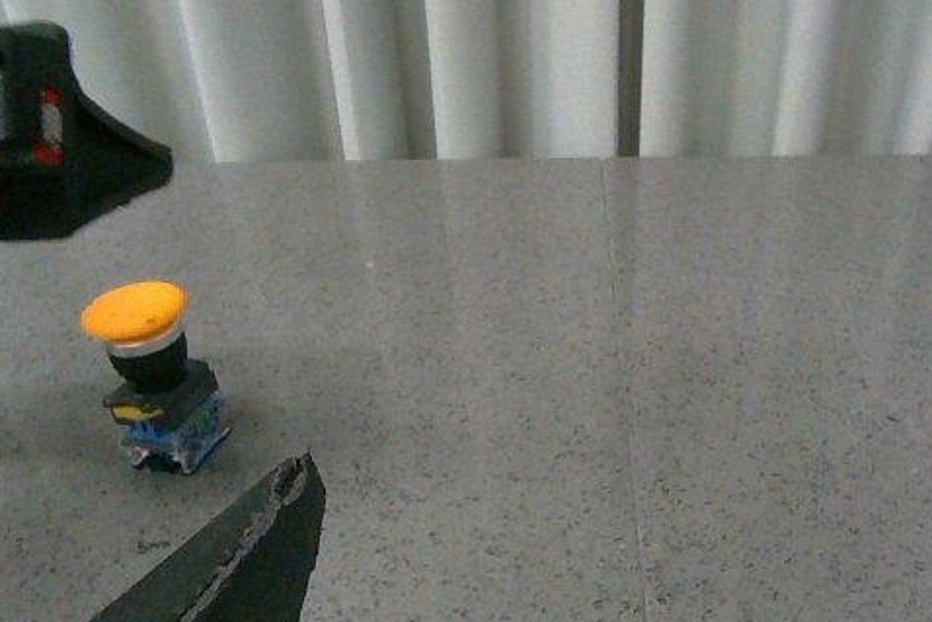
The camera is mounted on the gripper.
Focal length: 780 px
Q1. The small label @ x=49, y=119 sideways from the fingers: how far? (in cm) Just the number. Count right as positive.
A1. -17.3

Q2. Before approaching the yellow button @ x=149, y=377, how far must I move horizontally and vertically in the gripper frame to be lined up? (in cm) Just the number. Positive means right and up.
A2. [-16.9, -11.2]

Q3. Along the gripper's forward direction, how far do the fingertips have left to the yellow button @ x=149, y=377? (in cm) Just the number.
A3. 17.6

